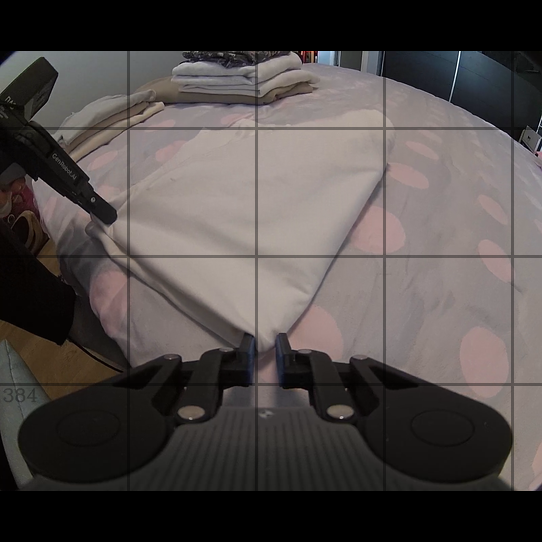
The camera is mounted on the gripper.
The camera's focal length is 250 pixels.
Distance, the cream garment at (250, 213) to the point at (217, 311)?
Around 3.7 inches.
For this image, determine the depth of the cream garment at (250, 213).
Around 8.3 inches.
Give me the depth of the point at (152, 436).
Around 1.7 inches.
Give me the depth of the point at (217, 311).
Around 6.3 inches.
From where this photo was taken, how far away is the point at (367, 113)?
Around 10.4 inches.
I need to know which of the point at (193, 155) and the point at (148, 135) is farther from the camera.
The point at (148, 135).
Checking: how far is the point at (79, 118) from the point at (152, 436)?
Around 27.7 inches.
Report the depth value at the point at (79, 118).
Around 15.3 inches.
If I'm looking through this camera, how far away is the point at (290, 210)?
Around 8.4 inches.
